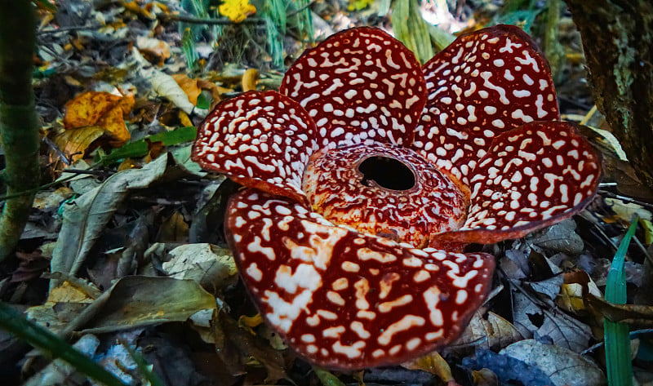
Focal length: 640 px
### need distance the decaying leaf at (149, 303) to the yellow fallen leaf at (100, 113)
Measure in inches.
roughly 20.5 inches

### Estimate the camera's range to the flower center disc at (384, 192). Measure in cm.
roughly 78.2 centimeters

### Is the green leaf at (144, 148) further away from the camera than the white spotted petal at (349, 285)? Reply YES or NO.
YES

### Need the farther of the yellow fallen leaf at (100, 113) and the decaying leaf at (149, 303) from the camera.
the yellow fallen leaf

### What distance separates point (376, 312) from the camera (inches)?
roughly 24.3 inches

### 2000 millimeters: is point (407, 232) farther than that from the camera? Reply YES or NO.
NO

